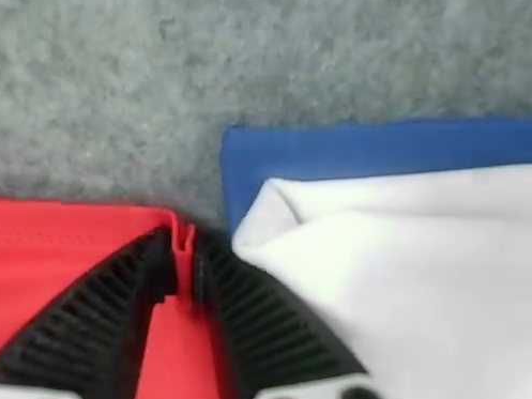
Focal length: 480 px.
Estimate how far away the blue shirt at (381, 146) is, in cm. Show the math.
Actual size ≈ 6.2 cm
Edge pixels: (221, 182), (515, 117)
Size in pixels = √((515 − 221)² + (182 − 117)²) = 301 px
Depth = focal length × actual size / size in pixels = 480 × 6.2 / 301 = 9.9 cm
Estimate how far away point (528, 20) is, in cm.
10.3
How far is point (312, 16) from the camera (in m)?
0.104
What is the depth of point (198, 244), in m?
0.118
